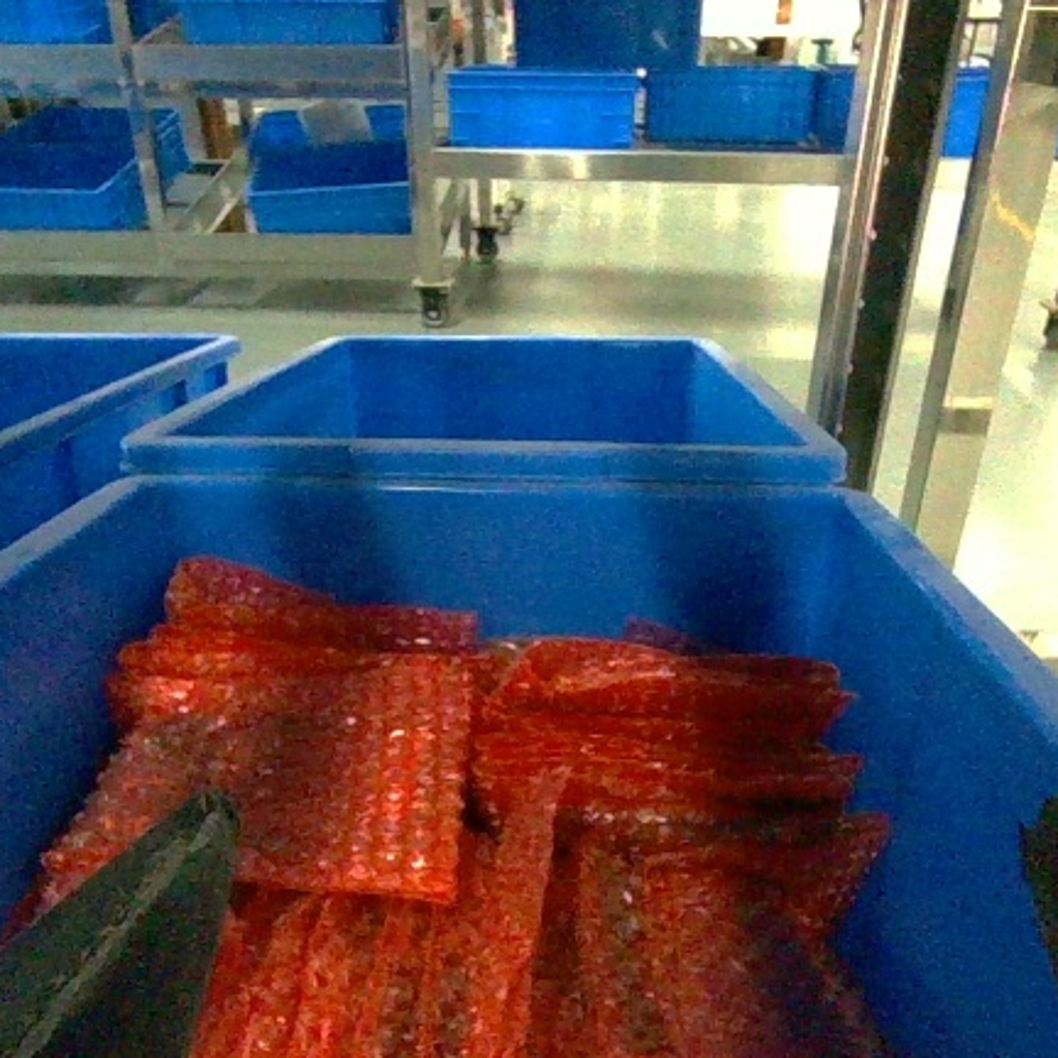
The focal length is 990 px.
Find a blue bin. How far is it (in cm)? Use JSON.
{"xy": [385, 407], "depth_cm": 89.5}
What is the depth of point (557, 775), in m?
0.35
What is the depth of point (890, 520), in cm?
42.8
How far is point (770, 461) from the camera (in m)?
0.47
